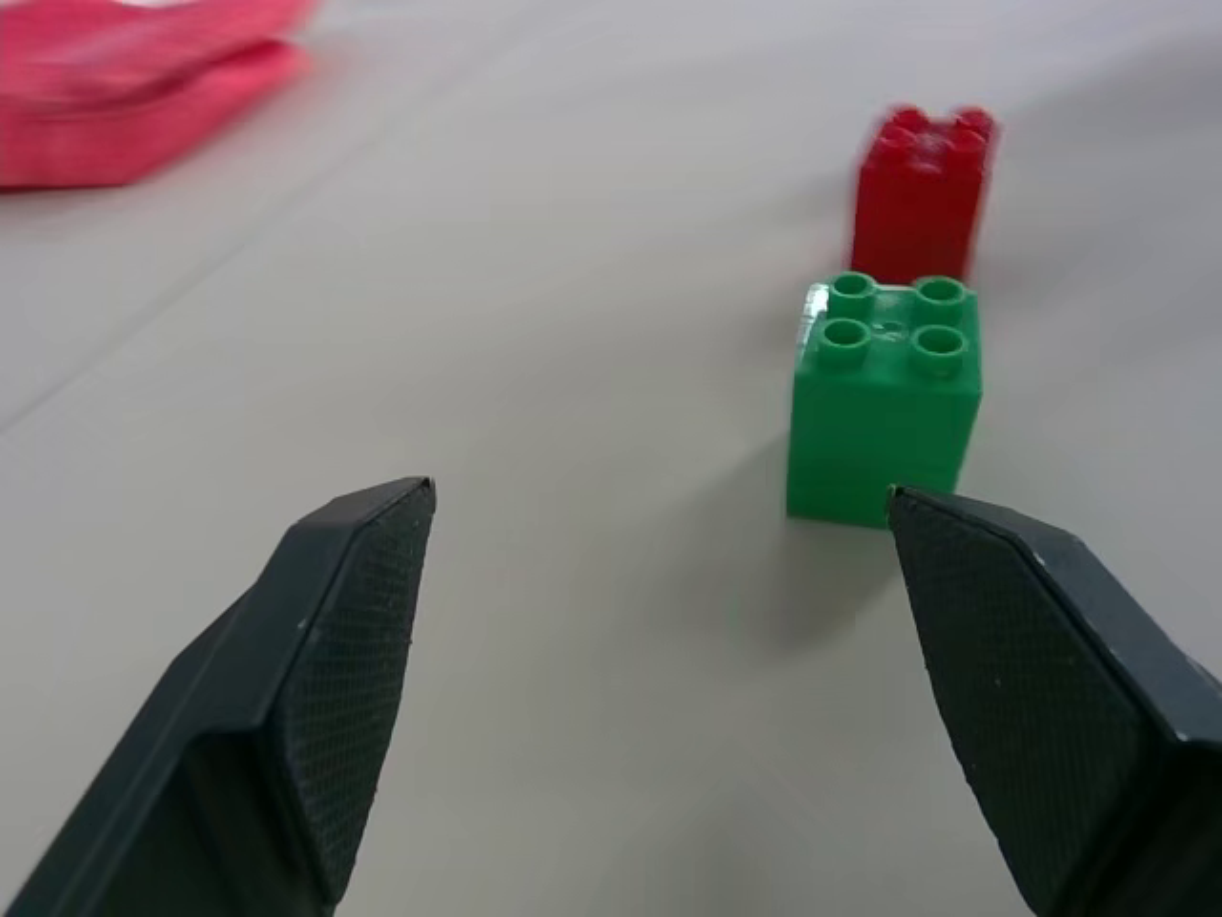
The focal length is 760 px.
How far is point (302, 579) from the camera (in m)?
0.068
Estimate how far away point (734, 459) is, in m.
0.181
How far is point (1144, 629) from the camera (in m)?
0.063
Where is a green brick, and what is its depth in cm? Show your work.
Position in the image: (888, 381)
Endpoints: (792, 394), (977, 406)
Apparent span = √((977 − 792)² + (406 − 394)²) = 185 px
Physical span ≈ 3.3 cm
Distance from the camera = focal length × physical span / apparent span = 760 × 3.3 / 185 = 13.6 cm
